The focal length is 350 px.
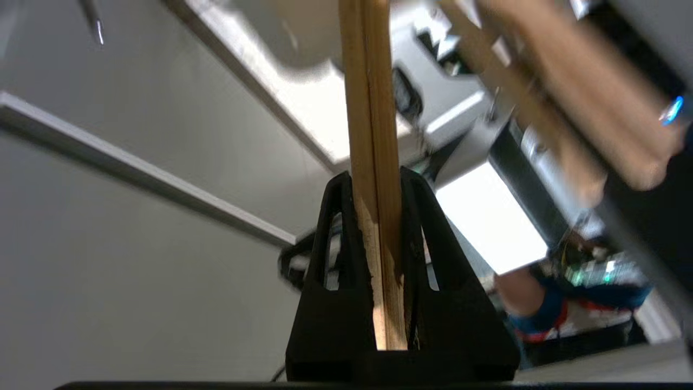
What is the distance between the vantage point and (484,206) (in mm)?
312

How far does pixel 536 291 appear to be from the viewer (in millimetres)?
1184

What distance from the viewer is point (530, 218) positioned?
31.5 centimetres

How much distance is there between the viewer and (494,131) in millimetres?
299

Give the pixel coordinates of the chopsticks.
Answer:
[370, 108]

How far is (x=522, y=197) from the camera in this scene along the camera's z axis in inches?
12.02

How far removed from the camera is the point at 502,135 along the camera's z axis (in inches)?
11.49

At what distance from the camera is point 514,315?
119.5cm
